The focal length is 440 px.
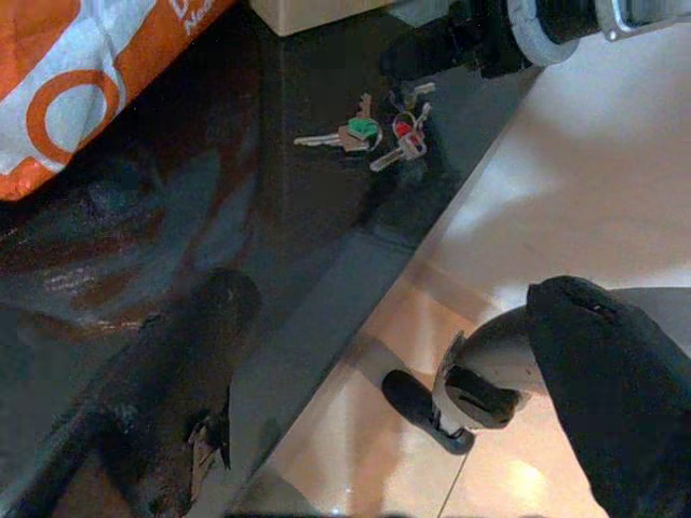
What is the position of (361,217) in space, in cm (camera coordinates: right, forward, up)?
(0.8, 28.2, 2.6)

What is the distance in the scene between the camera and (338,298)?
255mm

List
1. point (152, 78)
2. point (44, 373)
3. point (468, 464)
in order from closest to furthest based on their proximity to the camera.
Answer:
point (44, 373), point (152, 78), point (468, 464)

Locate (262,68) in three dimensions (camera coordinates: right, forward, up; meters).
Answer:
(-0.065, 0.331, 0.143)

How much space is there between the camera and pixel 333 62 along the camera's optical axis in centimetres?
34.3

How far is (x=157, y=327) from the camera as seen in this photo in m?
0.072

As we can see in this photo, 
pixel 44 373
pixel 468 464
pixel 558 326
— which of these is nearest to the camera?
pixel 558 326

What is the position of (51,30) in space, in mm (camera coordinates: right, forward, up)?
(-155, 228, 118)

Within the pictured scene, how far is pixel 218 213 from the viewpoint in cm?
27.1

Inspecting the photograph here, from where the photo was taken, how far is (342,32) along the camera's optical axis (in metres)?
0.361

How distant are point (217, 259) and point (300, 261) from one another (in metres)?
0.048

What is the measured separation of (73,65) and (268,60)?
13.6 centimetres

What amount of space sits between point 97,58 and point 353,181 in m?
0.168

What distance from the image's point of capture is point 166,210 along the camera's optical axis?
0.268 metres

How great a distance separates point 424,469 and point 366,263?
729mm

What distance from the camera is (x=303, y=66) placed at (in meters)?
0.338

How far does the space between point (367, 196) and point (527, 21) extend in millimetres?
131

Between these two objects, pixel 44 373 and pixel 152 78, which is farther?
pixel 152 78

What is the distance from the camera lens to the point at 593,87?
0.469 meters

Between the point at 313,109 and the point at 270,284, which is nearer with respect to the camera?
the point at 270,284

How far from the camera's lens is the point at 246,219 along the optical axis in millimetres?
271

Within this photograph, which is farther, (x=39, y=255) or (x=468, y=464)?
(x=468, y=464)

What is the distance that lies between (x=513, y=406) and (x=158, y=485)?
0.450 meters
